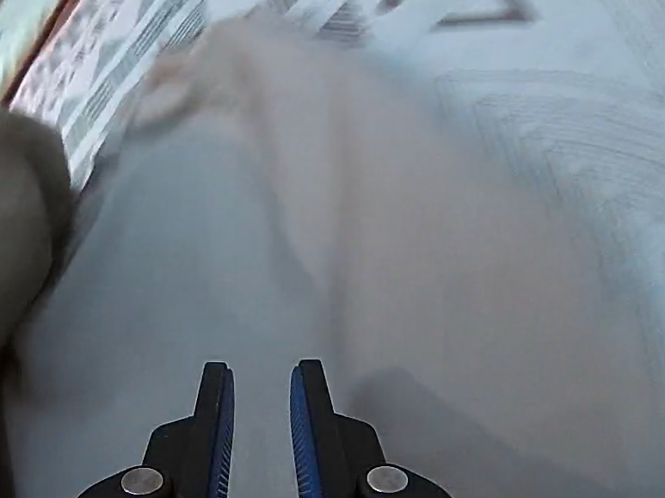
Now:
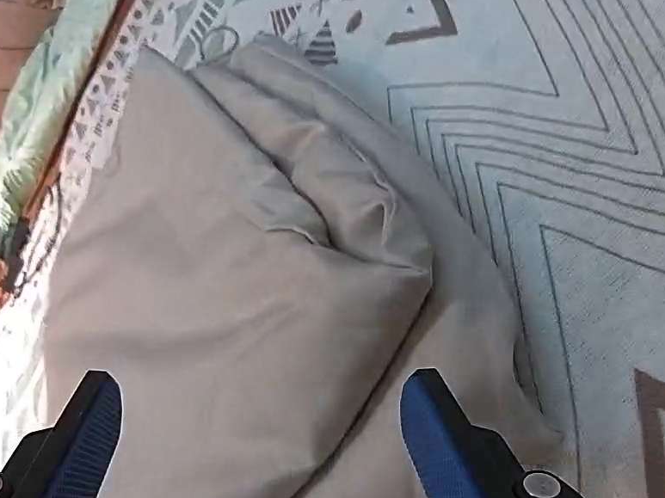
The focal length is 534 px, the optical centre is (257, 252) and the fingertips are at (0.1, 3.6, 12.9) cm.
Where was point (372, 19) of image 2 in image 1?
[416, 0]
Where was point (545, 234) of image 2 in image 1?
out of view
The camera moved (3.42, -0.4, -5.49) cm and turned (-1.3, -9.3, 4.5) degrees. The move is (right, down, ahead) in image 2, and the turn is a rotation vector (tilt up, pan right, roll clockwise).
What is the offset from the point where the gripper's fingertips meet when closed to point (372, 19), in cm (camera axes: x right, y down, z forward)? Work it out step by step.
Same point in image 1: (416, 0)
Lens distortion: large, but it mostly cancels out here
Without the rotation = (416, 0) rotated by (1.3, 9.3, -4.5) degrees = (496, -48)
Disparity in x = 496 - 372 = 124 px
Pixels from centre = 496 - 257 = 239 px
Depth = (focal length * move right - pixels from centre * move ahead) / disparity = (534 * 3.42 - 239 * (-5.49)) / 124 = (1826.28 - (-1312.11)) / 124 = 3138.39 / 124 = 25.3 cm
Right of the camera: about 6.0 cm
Down from the camera: about -12.1 cm
Offset = (right, down, depth) - fingertips = (6.0, -12.1, 25.3) - (0.1, 3.6, 12.9) = (5.9, -15.7, 12.4) cm
Is that point where the fingertips would close? no
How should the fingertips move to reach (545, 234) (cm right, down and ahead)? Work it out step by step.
Same point in image 1: out of view, so can't triangulate
Estimated depth: about 14.3 cm
Right of the camera: about 8.6 cm
Down from the camera: about -0.5 cm
Offset = (right, down, depth) - fingertips = (8.6, -0.5, 14.3) - (0.1, 3.6, 12.9) = (8.5, -4.1, 1.4) cm
Is that point where the fingertips would close? no
